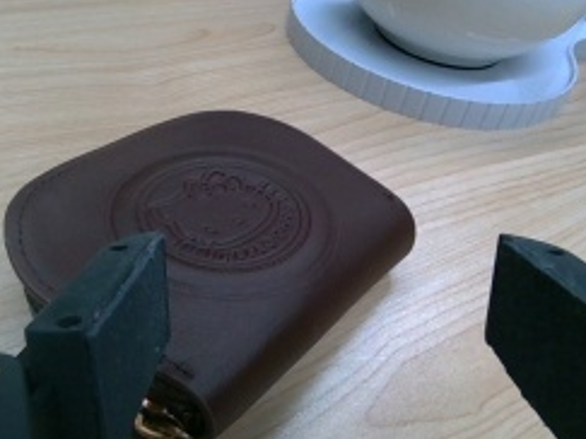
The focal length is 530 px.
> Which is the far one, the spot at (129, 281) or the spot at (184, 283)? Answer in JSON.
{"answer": "spot at (184, 283)"}
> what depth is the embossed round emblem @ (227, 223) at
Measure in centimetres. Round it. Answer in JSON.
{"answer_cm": 15}
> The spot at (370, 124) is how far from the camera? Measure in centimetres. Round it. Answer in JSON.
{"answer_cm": 25}
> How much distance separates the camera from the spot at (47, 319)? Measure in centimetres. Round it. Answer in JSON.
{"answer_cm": 7}
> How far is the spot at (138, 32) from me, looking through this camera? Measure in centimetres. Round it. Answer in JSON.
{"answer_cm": 28}
